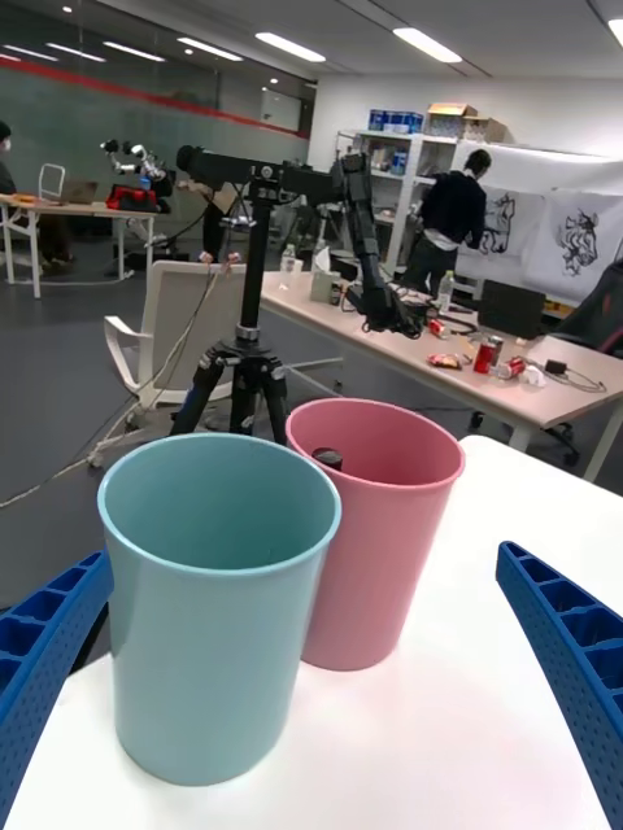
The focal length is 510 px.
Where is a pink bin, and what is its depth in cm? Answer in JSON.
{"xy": [349, 603], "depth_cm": 45.1}
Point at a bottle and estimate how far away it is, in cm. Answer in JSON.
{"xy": [447, 287], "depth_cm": 246.8}
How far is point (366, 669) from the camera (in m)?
0.500
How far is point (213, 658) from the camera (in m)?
0.316
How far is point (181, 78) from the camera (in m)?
6.666
